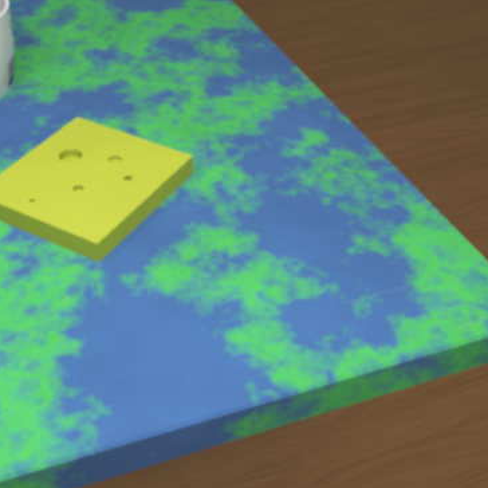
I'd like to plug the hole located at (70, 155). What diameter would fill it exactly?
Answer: about 0.7 in
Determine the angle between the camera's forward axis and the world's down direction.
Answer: about 50 degrees
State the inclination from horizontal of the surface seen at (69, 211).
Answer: about 0 degrees
